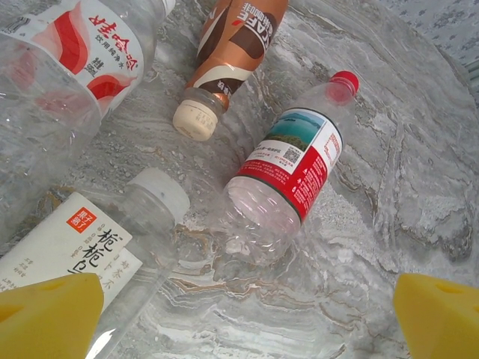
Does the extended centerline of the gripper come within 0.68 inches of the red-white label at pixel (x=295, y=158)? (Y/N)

N.

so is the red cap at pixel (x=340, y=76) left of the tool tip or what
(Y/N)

N.

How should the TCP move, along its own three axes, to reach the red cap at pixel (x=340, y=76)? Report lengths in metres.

0.098 metres right, 0.037 metres up, 0.257 metres forward.

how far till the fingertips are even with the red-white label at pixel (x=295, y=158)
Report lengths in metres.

0.137 metres.

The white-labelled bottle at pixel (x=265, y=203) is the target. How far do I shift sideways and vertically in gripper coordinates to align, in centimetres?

1.2 centimetres right, 2.8 centimetres down.

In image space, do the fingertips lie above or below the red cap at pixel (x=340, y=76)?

Below.

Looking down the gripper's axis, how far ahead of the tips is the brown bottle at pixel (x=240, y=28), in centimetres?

18.7 centimetres.

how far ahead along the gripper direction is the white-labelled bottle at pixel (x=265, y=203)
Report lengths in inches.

4.1 inches.

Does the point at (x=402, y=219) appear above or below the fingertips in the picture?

Above.

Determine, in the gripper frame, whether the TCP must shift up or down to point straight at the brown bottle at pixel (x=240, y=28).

Up.

